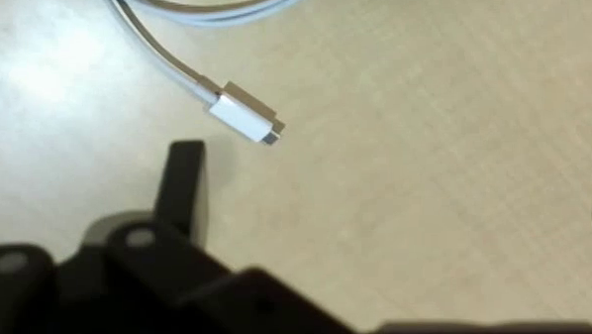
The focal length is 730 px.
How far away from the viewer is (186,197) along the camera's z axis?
130mm

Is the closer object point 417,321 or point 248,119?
point 248,119

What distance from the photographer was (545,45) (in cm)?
29.7

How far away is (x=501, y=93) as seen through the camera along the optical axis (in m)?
0.305

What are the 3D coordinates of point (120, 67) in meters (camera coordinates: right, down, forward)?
(-0.071, -0.040, 0.288)

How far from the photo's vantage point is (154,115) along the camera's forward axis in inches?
11.75

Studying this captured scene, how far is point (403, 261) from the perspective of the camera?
13.41 inches

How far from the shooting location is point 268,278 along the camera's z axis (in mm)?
99

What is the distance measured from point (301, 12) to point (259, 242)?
0.108 meters

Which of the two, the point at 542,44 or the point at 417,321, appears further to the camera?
the point at 417,321

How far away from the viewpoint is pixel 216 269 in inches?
4.28

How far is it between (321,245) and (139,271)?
9.02 inches

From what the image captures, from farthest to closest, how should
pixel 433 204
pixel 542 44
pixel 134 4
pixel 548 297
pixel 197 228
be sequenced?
1. pixel 548 297
2. pixel 433 204
3. pixel 542 44
4. pixel 134 4
5. pixel 197 228

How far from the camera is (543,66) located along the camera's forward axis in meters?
0.301

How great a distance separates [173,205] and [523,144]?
22.4cm

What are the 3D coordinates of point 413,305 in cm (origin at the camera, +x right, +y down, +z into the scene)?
(5.5, 6.5, 35.3)

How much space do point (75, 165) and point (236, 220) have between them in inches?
2.89
